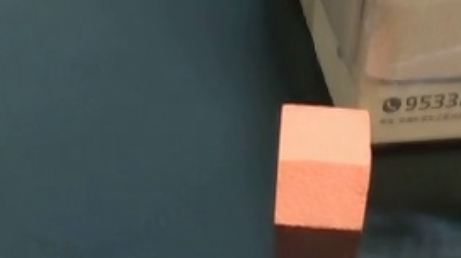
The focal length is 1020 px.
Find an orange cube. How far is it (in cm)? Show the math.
Location: (322, 190)
Endpoints: (276, 190), (365, 197)
Size in pixels = √((365 − 276)² + (197 − 190)²) = 89 px
Physical size ≈ 3.6 cm
Distance = focal length × physical size ÷ size in pixels = 1020 × 3.6 ÷ 89 = 41.3 cm
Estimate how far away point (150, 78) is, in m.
0.512
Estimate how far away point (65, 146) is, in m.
0.472
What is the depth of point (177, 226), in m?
0.431
